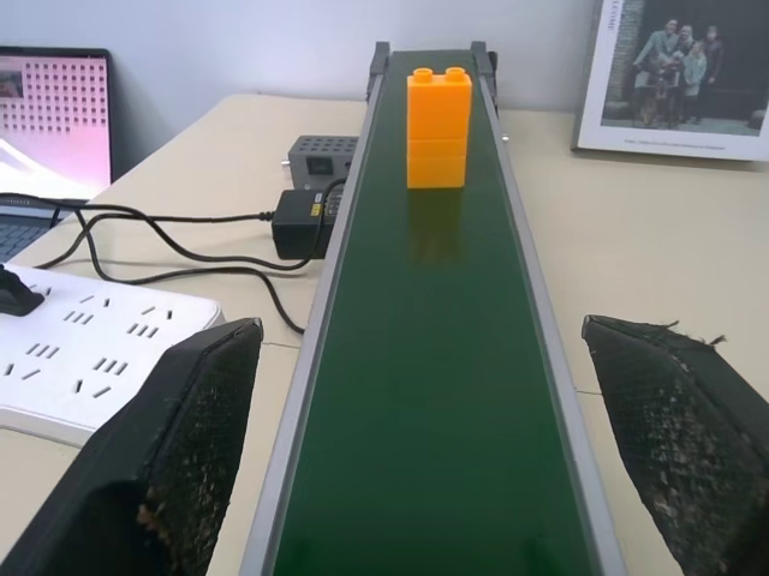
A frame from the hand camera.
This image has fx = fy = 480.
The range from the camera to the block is 249mm.
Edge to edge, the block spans 32mm.
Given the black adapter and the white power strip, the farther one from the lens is the black adapter.
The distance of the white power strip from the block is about 219mm.
